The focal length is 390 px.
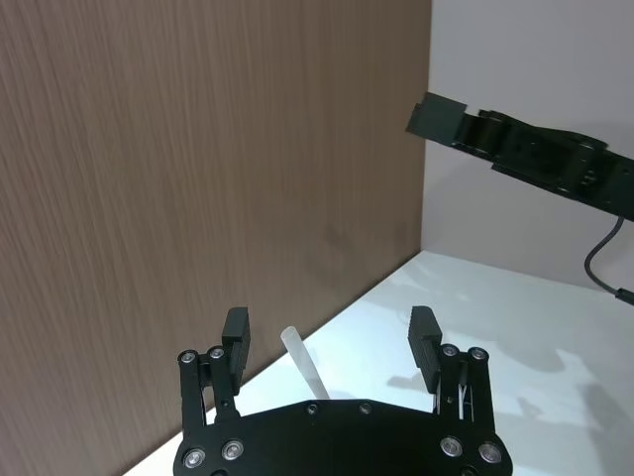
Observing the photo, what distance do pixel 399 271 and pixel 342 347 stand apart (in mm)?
239

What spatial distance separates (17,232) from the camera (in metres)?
0.257

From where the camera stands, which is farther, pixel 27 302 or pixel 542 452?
pixel 542 452

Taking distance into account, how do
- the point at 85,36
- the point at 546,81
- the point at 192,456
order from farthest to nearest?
the point at 546,81 > the point at 85,36 > the point at 192,456

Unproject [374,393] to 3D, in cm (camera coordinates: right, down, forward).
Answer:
(6.6, 17.1, 43.4)

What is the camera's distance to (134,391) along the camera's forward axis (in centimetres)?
35.1

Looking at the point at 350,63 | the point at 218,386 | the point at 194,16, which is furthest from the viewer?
the point at 350,63

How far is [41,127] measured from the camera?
25.4 cm

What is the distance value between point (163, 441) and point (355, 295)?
0.337 m

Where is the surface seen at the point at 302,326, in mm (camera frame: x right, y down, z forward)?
(-18, 118, 531)

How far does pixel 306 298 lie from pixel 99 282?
27.4 cm

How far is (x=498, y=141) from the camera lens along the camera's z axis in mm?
158

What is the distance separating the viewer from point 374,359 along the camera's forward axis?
486 mm

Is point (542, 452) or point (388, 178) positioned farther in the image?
point (388, 178)

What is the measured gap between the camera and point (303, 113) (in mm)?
444

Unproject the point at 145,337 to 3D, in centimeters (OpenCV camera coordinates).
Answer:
(-15.4, 8.8, 34.9)

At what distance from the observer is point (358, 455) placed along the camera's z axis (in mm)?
120

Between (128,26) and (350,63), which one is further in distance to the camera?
(350,63)

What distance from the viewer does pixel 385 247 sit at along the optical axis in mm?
664

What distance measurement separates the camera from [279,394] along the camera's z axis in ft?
1.442

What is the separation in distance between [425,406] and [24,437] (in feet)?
1.170

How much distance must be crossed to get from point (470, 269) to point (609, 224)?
218 mm

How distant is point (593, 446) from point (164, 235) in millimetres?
437
